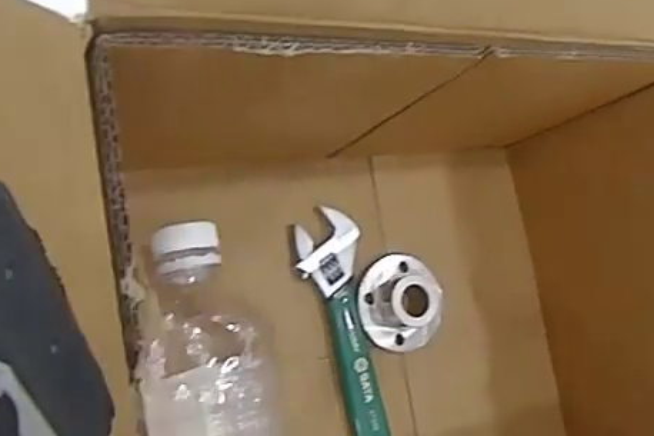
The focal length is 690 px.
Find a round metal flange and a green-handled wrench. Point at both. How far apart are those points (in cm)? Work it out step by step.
Round metal flange: pixel (400, 300), depth ≈ 38.3 cm
Green-handled wrench: pixel (354, 359), depth ≈ 37.1 cm
Offset in the image plane ≈ 3.9 cm
Depth offset = 38.3 - 37.1 = 1.2 cm
Straight-line distance = √(offset in the image plane² + depth offset²) = √(3.9² + 1.2²) = 4.1 cm
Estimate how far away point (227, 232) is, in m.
0.360
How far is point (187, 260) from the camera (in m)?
0.304
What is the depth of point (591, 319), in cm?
42.2
